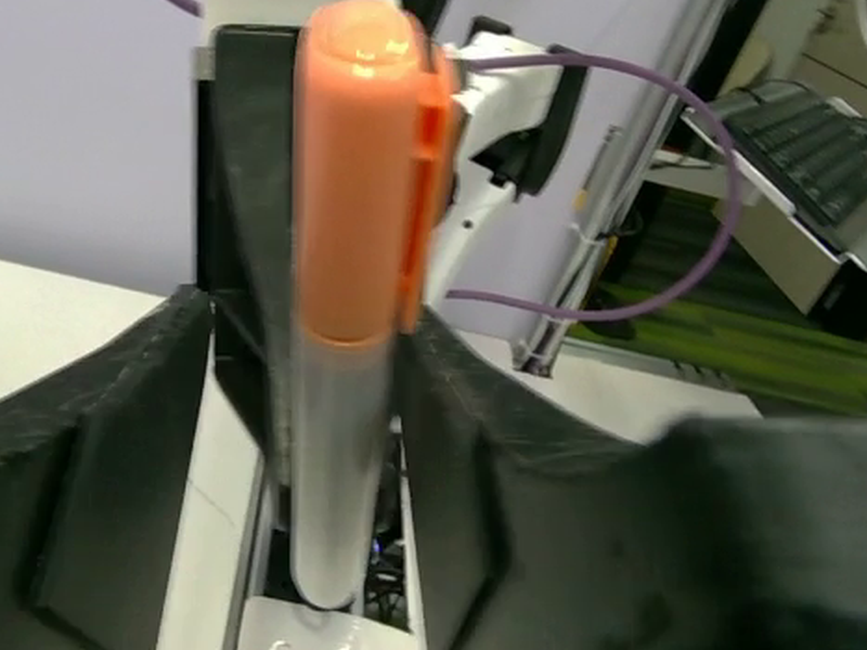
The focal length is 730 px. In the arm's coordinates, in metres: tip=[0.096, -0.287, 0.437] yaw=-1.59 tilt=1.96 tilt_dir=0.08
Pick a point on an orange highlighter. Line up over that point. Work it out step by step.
Orange highlighter: at (374, 112)
Going straight down, the gripper lands at: (274, 403)
Error right in the picture ≈ -0.002 m
Error up in the picture ≈ -0.048 m (measured in the arm's xy plane; from this camera angle, the point appears above the landing spot)
Picture right, in the arm's axes = (cos(yaw), sin(yaw)) = (cos(-1.59), sin(-1.59)) = (-0.019, -1.000)
Picture up, in the arm's axes = (-sin(yaw), cos(yaw)) = (1.000, -0.019)
Move = error right * picture right + error up * picture up = -0.002 * (-0.019, -1.000) + (-0.048) * (1.000, -0.019) = (-0.048, 0.003) m
New position = tip + move = (0.096, -0.287) + (-0.048, 0.003) = (0.048, -0.284) m
Length of the move = sqrt((-0.048)^2 + 0.003^2) = 0.048 m
Lined up before the move (within 0.02 m)? 0.048 >= 0.02, so no
